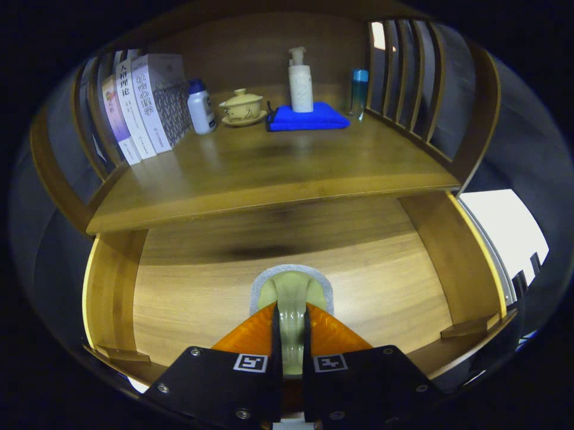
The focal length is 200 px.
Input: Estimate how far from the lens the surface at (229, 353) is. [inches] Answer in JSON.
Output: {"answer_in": 2.4}
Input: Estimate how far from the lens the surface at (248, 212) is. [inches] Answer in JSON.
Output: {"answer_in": 7.2}
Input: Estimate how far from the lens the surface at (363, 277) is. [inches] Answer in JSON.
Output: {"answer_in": 9.1}
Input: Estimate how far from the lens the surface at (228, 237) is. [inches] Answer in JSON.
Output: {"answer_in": 10.9}
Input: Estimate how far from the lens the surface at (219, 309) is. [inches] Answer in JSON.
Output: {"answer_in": 8.1}
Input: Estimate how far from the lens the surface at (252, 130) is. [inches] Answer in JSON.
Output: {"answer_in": 12.2}
